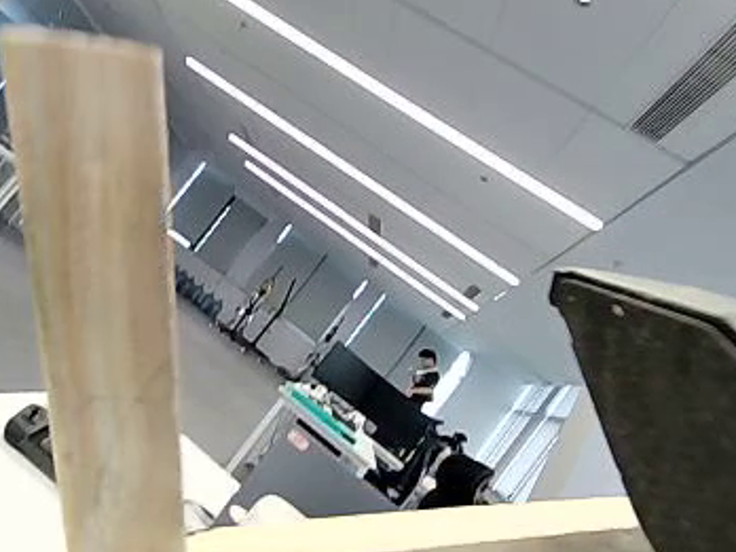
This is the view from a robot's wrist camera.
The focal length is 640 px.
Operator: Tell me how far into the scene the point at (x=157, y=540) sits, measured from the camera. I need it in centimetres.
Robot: 9.5
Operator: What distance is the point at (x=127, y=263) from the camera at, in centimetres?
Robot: 7.6
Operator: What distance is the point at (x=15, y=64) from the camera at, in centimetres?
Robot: 6.4
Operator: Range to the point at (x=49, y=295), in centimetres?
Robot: 7.5
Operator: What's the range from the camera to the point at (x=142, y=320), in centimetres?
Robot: 8.0
